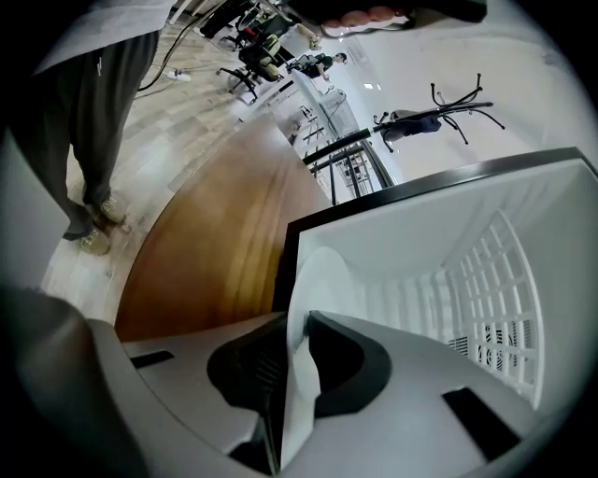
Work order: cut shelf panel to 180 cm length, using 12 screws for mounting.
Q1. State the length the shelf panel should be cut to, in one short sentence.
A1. The shelf panel should be cut to 180 cm.

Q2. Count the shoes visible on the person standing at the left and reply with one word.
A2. Two

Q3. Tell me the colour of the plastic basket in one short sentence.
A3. The basket is white.

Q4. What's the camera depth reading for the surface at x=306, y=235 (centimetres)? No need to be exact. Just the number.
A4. 13

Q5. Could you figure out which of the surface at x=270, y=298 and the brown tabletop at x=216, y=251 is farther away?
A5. surface at x=270, y=298

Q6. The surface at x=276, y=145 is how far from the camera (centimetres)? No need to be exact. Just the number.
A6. 22

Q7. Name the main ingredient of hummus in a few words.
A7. Chickpeas

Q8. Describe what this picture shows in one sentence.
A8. A gripper holds the edge of a white plastic basket beside a brown wooden tabletop, with a person standing at the left and a coat rack in the background.

